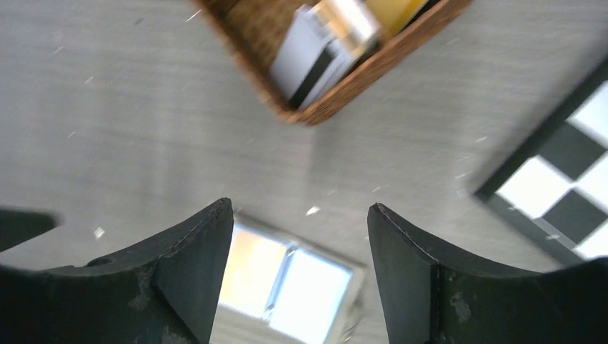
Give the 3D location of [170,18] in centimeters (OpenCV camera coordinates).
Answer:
(-14.7, -16.8, 33.2)

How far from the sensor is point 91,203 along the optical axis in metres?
0.385

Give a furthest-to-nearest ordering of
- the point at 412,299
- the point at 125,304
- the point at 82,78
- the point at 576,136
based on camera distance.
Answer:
the point at 82,78, the point at 576,136, the point at 412,299, the point at 125,304

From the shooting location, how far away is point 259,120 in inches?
12.73

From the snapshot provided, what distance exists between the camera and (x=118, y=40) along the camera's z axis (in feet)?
1.148

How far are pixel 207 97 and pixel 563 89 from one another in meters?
0.332

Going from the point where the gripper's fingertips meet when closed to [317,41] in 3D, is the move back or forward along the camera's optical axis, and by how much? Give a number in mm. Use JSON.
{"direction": "forward", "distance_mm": 94}

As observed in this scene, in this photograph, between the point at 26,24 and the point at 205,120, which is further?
the point at 26,24

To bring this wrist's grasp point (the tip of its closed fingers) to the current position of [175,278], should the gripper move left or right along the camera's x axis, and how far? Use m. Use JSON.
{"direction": "left", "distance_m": 0.033}

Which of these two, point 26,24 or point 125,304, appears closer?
point 125,304

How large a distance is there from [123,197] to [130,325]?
1.181ft

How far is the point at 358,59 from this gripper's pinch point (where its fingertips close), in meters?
0.134

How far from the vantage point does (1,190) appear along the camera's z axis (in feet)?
1.367

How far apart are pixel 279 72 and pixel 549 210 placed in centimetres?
25.5

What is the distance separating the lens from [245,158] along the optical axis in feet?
1.087

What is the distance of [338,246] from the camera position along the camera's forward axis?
1.048 feet

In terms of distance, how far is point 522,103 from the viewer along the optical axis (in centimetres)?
26.7

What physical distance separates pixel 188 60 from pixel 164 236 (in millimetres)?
287

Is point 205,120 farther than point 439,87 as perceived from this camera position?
Yes

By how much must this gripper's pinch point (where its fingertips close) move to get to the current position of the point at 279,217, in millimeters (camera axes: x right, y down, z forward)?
(-24, 30, 181)

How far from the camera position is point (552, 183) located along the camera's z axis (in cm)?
23.6

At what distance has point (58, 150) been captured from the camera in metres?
0.387

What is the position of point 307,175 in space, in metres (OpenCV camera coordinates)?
(0.002, 0.003, 0.318)

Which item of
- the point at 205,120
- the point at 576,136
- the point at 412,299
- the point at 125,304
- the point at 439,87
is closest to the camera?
the point at 125,304

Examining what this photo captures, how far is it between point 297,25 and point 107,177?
11.60 inches

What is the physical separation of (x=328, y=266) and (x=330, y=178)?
0.090 meters

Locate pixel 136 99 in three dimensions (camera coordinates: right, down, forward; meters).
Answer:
(-0.194, -0.085, 0.353)
